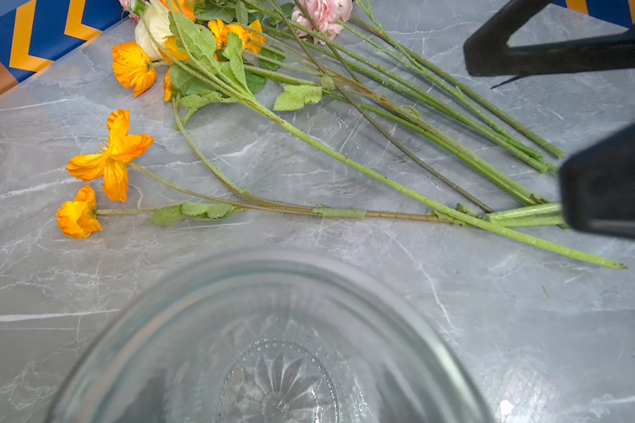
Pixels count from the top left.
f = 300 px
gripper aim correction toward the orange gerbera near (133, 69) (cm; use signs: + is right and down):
[-15.2, -5.8]
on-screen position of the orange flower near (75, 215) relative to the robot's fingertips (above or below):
above
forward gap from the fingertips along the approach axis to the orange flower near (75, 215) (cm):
17.4
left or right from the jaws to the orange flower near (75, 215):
left
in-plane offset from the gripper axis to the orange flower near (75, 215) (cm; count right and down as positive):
[-17.1, 4.2]
